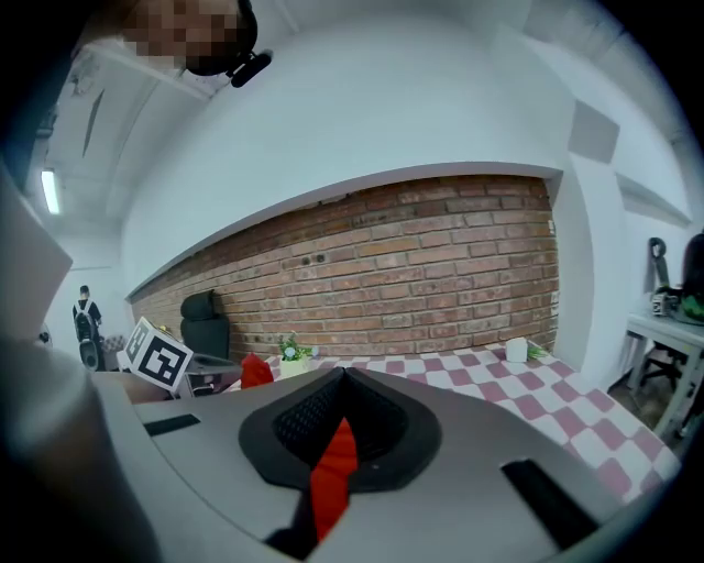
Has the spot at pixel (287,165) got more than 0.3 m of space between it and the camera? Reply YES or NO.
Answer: YES
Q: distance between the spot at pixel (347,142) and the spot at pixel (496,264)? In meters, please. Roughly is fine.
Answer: 0.71 m
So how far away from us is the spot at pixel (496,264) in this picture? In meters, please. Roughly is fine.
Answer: 0.51 m
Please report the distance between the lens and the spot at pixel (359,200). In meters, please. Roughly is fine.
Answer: 0.62 m
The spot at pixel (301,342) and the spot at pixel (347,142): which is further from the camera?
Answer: the spot at pixel (301,342)
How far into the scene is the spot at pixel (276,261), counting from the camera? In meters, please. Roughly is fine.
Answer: 0.75 m
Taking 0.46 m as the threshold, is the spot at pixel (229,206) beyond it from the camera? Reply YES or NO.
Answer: YES
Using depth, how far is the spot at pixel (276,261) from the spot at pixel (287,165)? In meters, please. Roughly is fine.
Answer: 0.42 m
